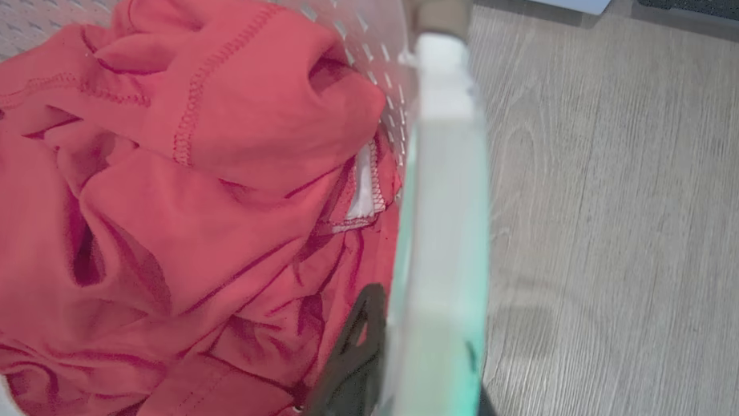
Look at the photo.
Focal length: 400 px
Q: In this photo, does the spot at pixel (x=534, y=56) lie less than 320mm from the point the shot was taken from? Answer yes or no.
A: No.
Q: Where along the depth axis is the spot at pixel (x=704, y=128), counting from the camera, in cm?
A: 39.1cm.
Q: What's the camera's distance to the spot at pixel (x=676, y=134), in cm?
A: 39.2cm.
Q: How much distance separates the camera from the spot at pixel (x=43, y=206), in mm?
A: 146mm.
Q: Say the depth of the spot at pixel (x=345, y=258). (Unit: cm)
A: 16.9cm.
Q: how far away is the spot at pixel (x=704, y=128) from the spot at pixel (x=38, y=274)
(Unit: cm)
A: 54.1cm.
